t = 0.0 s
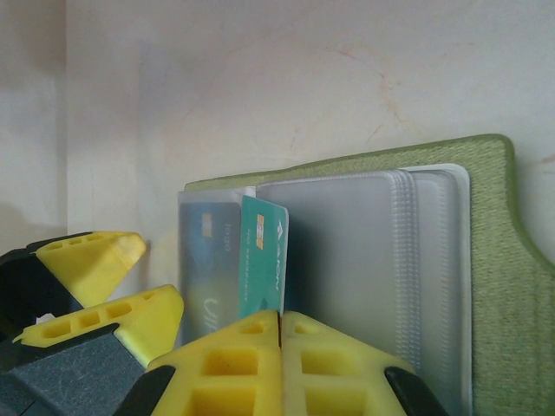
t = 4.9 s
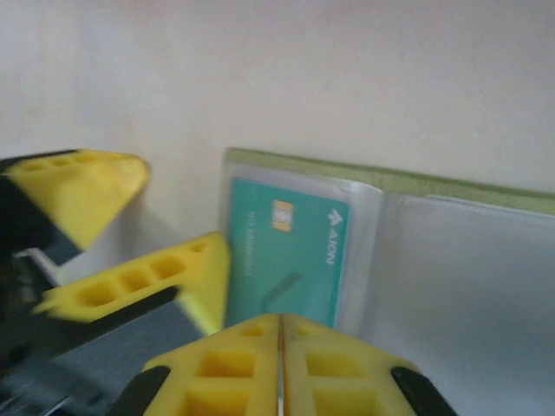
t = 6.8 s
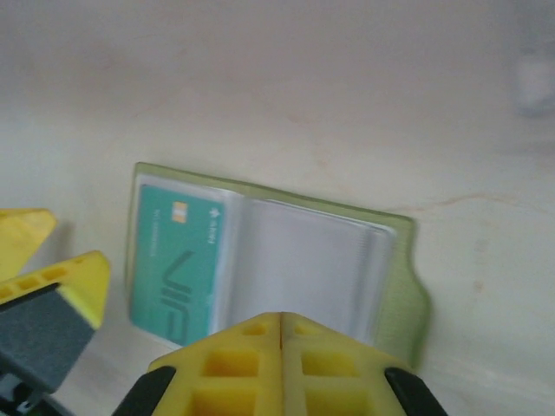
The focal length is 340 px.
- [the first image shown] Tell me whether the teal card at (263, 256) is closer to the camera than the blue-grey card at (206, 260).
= Yep.
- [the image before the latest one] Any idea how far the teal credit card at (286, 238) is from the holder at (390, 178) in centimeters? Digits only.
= 4.5
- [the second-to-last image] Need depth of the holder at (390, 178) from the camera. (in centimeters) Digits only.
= 10.6
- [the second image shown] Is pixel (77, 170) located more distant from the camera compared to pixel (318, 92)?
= Yep.
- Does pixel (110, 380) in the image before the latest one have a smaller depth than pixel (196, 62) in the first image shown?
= Yep.
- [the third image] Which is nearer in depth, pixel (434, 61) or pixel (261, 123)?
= pixel (434, 61)
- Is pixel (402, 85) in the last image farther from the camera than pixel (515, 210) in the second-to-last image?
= Yep.
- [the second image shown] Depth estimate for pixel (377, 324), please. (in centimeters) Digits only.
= 11.2
